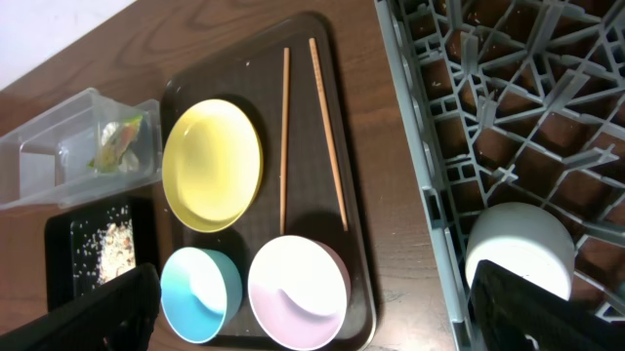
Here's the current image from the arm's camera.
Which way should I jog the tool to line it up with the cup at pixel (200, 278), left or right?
left
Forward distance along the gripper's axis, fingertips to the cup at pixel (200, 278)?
27.5 centimeters
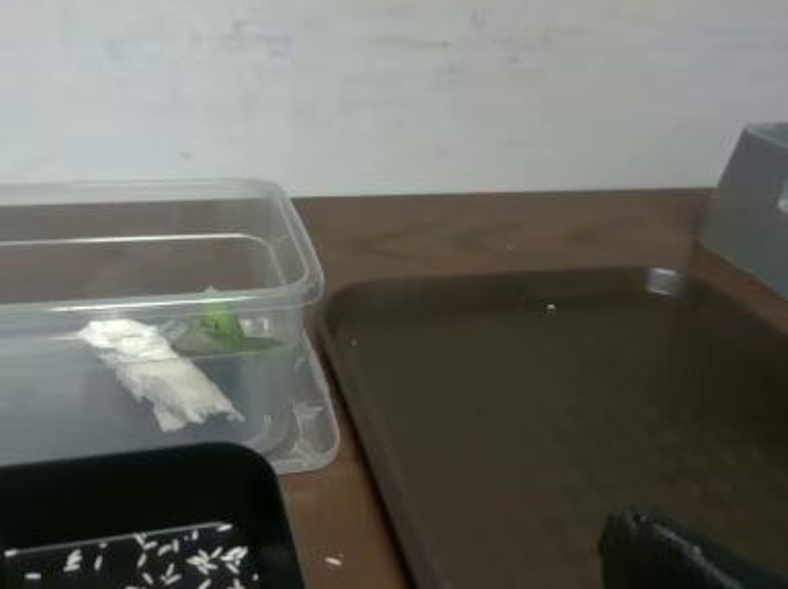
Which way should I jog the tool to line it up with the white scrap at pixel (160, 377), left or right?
left
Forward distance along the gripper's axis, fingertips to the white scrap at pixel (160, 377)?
18.0 centimeters
